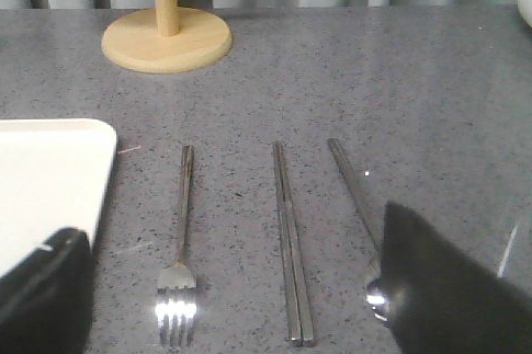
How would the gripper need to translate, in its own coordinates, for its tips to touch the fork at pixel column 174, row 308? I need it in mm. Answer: 37 to the left, 156 down, 170 forward
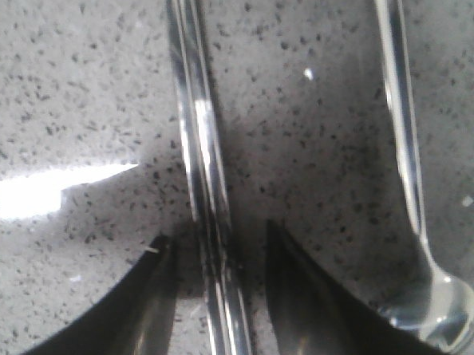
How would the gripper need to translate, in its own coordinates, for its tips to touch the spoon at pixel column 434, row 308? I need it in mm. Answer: 67 to the right, 20 down, 5 forward
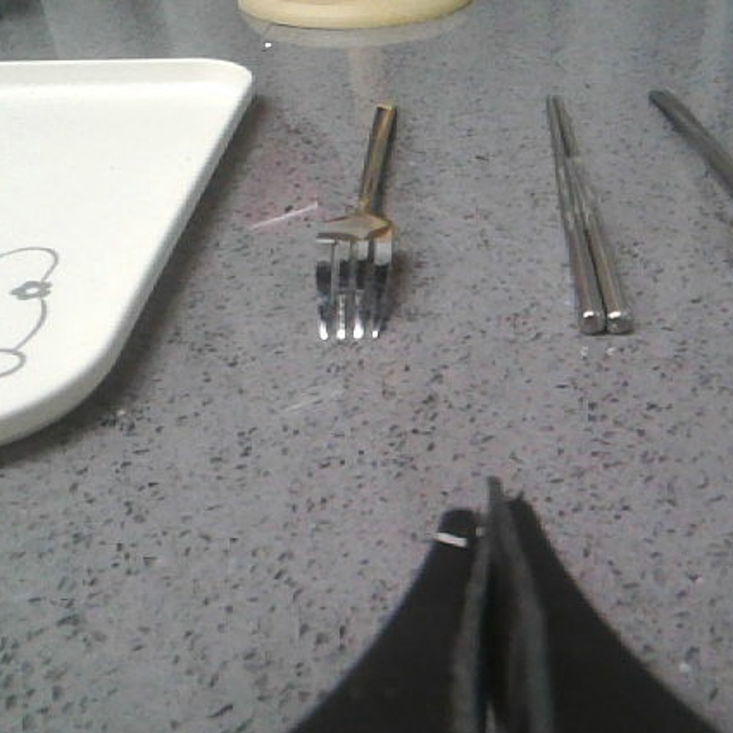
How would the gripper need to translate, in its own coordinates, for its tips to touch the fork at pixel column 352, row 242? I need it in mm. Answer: 42 to the left, 7 up, 159 forward
